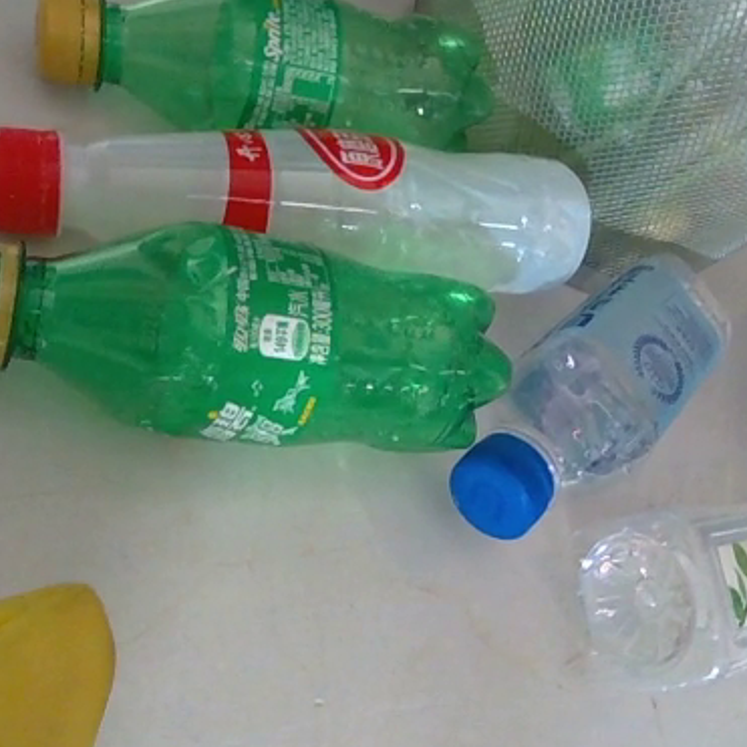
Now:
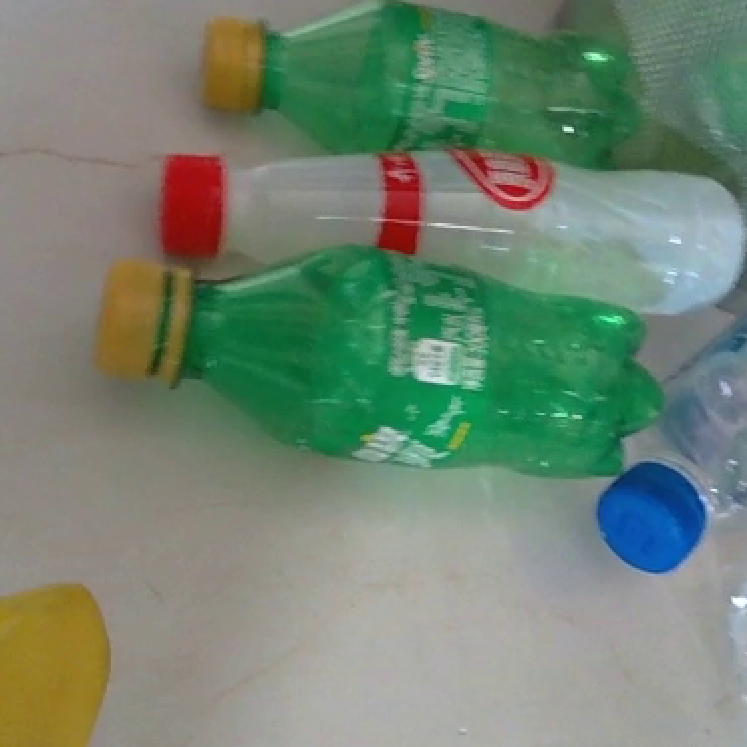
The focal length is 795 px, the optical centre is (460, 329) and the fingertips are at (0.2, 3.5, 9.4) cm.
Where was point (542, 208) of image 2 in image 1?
[392, 188]
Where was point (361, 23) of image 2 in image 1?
out of view
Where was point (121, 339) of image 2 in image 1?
out of view
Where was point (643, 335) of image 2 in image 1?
[492, 312]
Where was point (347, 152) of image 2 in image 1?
[195, 129]
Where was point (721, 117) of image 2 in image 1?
[570, 104]
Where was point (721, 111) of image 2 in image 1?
[570, 98]
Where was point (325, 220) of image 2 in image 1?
[172, 198]
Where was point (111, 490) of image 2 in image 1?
out of view
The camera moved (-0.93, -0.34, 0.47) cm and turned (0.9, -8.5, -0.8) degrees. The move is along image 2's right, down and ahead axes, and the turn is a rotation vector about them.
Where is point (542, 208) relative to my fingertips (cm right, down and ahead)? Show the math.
Same point in image 1: (392, 188)
Lens distortion: small
Without the rotation = (392, 188) rotated by (-0.9, 8.5, 0.8) degrees = (512, 201)
Parallax in x = 512 - 542 = -30 px
Pixels from centre = 512 - 460 = 52 px
Depth = (focal length * move right - pixels from centre * move ahead) / parallax = (795 * (-0.93) - 52 * 0.47) / (-30) = (-739.35 - 24.44) / (-30) = -763.79 / (-30) = 25.5 cm
Right of the camera = (x - centre x) * depth / focal length = (542 - 460) * 25.5 / 795 = 2.6 cm
Down from the camera = (y - centre y) * depth / focal length = (208 - 329) * 25.5 / 795 = -3.9 cm
Offset = (right, down, depth) - fingertips = (2.6, -3.9, 25.5) - (0.2, 3.5, 9.4) = (2.4, -7.4, 16.1) cm
Between the fingers? no
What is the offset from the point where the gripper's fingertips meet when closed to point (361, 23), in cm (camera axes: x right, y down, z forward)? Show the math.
Same point in image 1: out of view, so can't triangulate
Depth ~ 26.6 cm
Right of the camera = (x - centre x) * depth / focal length = (361 - 460) * 26.6 / 795 = -3.3 cm
Down from the camera = (y - centre y) * depth / focal length = (23 - 329) * 26.6 / 795 = -10.2 cm
Offset = (right, down, depth) - fingertips = (-3.3, -10.2, 26.6) - (0.2, 3.5, 9.4) = (-3.5, -13.7, 17.2) cm
Between the fingers? no
